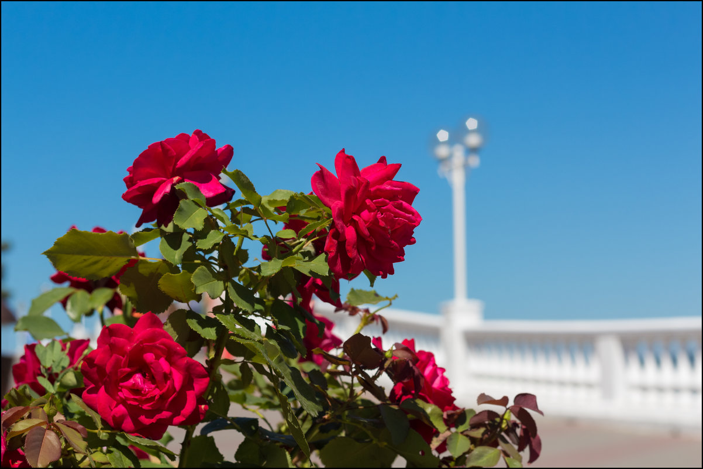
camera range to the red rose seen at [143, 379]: 0.63 meters
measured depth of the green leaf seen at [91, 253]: 0.66 meters
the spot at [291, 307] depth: 0.69 meters
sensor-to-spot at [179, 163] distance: 0.66 meters
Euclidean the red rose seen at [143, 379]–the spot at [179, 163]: 0.15 meters
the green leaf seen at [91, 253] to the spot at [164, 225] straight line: 0.06 meters
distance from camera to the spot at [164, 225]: 0.67 meters
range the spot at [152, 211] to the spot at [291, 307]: 0.12 meters
